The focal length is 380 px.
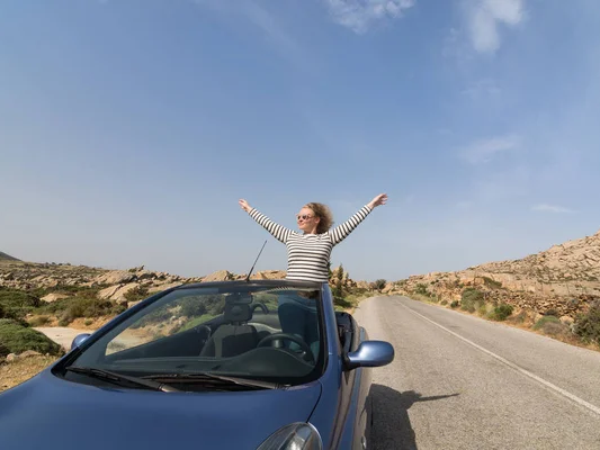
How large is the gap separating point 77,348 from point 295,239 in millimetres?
2561

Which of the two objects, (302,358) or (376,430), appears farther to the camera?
(376,430)

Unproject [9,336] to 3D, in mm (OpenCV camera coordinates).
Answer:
(-6905, 2677, 9269)

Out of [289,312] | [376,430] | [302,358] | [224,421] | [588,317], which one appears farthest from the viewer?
[588,317]

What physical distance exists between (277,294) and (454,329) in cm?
1367

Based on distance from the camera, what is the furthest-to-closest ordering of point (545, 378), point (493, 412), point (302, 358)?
point (545, 378), point (493, 412), point (302, 358)

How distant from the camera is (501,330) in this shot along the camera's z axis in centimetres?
1500

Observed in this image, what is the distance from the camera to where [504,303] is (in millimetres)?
23181

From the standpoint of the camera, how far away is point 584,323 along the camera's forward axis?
39.6 feet

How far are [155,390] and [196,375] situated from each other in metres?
0.20

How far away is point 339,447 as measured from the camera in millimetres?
1693

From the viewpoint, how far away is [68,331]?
58.2 feet

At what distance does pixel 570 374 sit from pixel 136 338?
7946mm

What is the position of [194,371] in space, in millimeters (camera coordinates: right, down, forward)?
(-555, 774, 2030)

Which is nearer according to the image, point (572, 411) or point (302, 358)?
point (302, 358)

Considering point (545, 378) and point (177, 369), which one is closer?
point (177, 369)

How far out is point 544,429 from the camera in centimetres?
426

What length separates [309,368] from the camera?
6.77 feet

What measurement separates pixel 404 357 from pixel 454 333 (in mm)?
5509

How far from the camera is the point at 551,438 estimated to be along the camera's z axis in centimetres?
400

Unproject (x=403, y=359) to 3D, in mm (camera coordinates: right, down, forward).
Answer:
(2254, 2933, 8319)

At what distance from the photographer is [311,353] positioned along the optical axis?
2285 mm

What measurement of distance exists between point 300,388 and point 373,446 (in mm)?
2320
